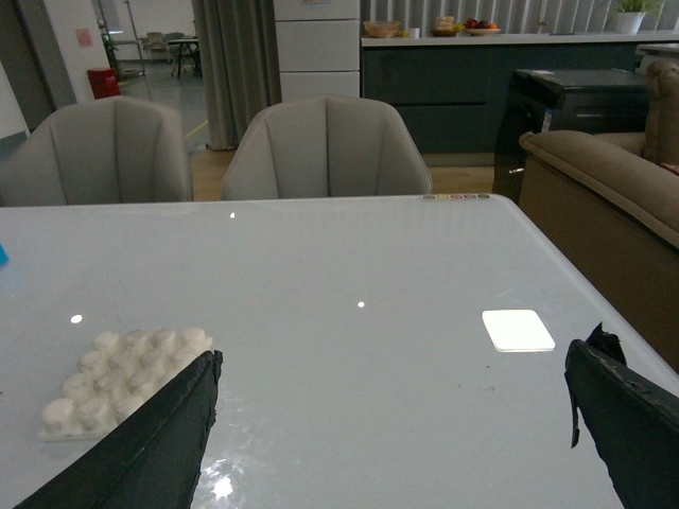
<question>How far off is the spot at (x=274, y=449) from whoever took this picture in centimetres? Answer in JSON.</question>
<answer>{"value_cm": 37.7}</answer>
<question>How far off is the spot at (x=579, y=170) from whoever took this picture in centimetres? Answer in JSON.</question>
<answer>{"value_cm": 123.7}</answer>
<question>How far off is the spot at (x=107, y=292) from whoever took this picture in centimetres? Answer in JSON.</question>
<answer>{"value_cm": 60.2}</answer>
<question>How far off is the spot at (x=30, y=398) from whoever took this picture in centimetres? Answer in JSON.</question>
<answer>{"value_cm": 43.0}</answer>
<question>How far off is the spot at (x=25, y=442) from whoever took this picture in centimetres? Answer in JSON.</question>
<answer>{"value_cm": 38.4}</answer>
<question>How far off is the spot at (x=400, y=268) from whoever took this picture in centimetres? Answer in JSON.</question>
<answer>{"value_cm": 64.0}</answer>
